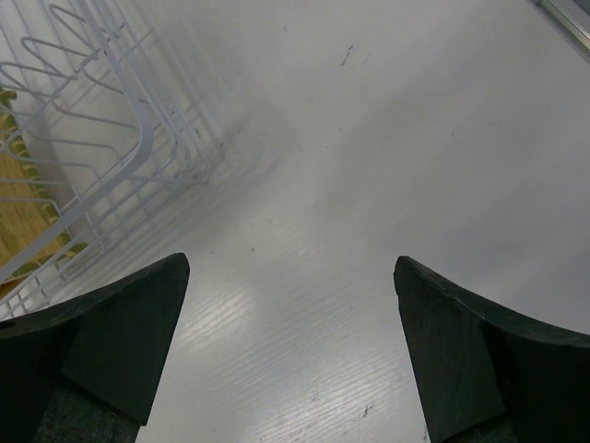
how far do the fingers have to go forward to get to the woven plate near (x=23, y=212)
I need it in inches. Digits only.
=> 5.4
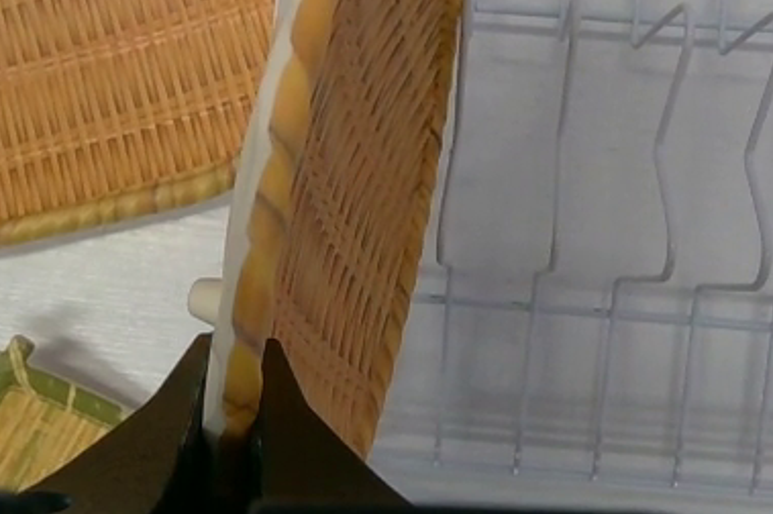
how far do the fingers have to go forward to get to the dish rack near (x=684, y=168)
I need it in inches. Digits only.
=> 5.5
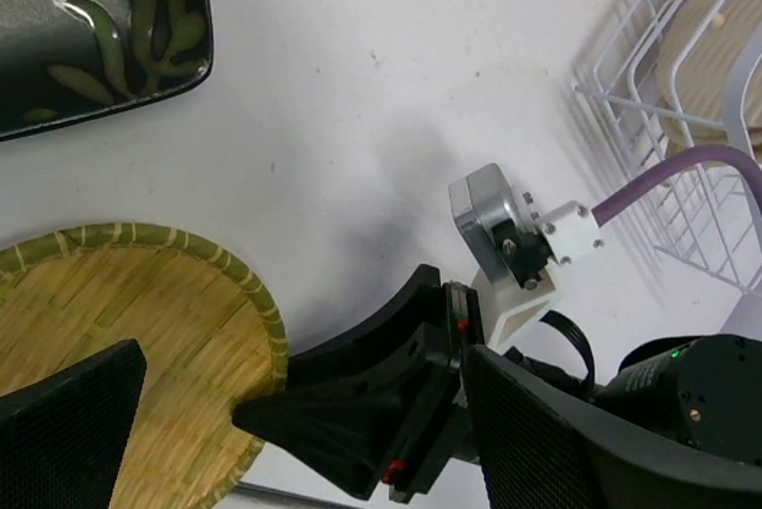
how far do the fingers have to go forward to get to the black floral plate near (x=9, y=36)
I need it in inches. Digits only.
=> 3.9
